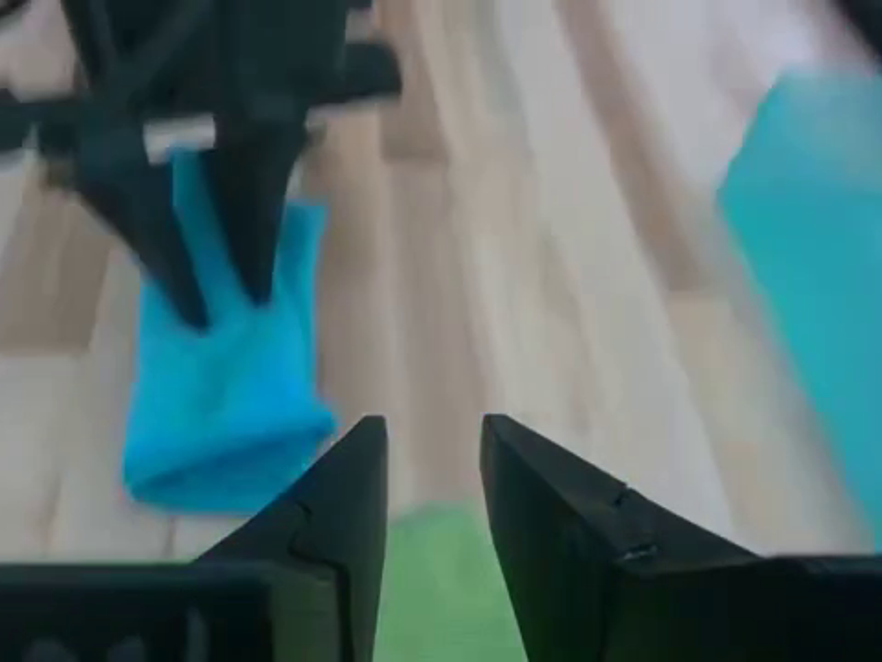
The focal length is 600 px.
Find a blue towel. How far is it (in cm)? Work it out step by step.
Position in the image: (230, 429)
Endpoints: (140, 325), (316, 345)
Apparent size = √((316 - 140)² + (345 - 325)²) = 177 px
True size ≈ 7.0 cm
Depth = focal length × true size / apparent size = 600 × 7.0 / 177 = 23.7 cm
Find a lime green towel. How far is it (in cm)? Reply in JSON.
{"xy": [445, 613], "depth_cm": 20.6}
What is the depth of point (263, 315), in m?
0.244
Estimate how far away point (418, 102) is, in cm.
34.6
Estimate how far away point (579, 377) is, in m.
0.262
